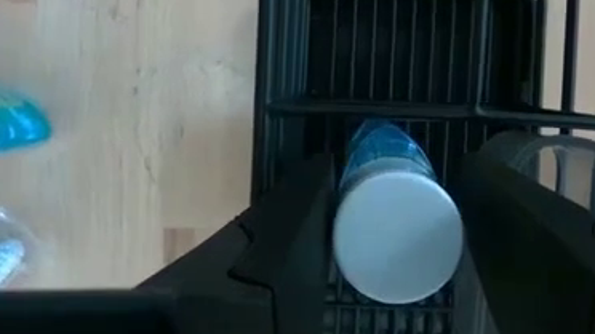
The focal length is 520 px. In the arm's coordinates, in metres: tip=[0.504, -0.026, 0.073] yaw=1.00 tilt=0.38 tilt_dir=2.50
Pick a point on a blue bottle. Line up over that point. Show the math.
Blue bottle: pixel (397, 227)
Going straight down, the gripper lands at: (408, 179)
Gap right in the image ≈ -0.005 m
Gap up in the image ≈ -0.004 m
Image right, in the arm's axes = (cos(yaw), sin(yaw)) = (cos(1.00), sin(1.00)) = (0.540, 0.841)
Image up, in the arm's axes = (-sin(yaw), cos(yaw)) = (-0.841, 0.540)
Move = gap right · image right + gap up · image up = -0.005 · (0.540, 0.841) + (-0.004) · (-0.841, 0.540) = (0.001, -0.006) m
Goal = tip + move = (0.504, -0.026) + (0.001, -0.006) = (0.505, -0.032) m
Distance to move = √(0.001² + (-0.006)²) = 0.006 m
Lined up to begin with (within 0.02 m)? 0.006 < 0.02, so yes
